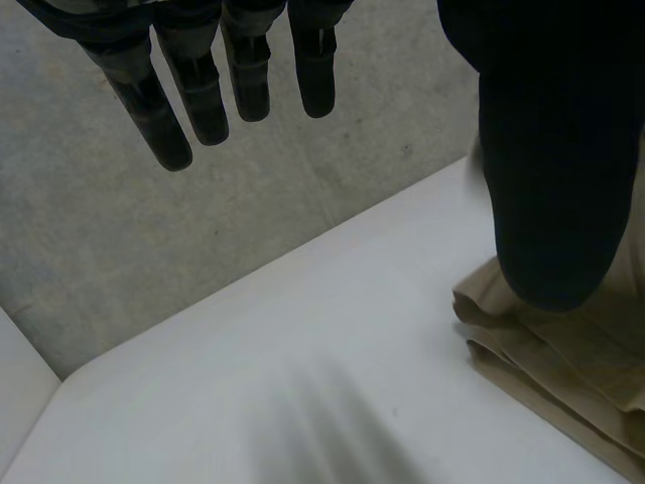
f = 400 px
Nearer to camera: the spot at pixel x=40, y=224, or the spot at pixel x=246, y=460? Answer in JSON.
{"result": "spot at pixel x=246, y=460"}
Nearer to camera: the spot at pixel x=99, y=399, or the spot at pixel x=395, y=197? Answer in JSON.
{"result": "spot at pixel x=99, y=399"}
Nearer to camera: the spot at pixel x=423, y=383, or the spot at pixel x=109, y=110? Answer in JSON.
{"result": "spot at pixel x=423, y=383"}
Say the depth of the spot at pixel x=445, y=53. Answer in cm. Answer in JSON.
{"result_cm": 81.0}
Estimate how far the spot at pixel x=423, y=383 lies from the spot at pixel x=445, y=53 in the physical scene. Answer in cm. Answer in JSON.
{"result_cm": 73.5}
Estimate the distance that separates the spot at pixel x=99, y=399 and the spot at pixel x=40, y=224. Answer in cm. Answer in JSON.
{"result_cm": 31.4}
Distance of the spot at pixel x=109, y=110 relative to the spot at pixel x=246, y=460 in cm? Answer in JSON.
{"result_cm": 59.1}
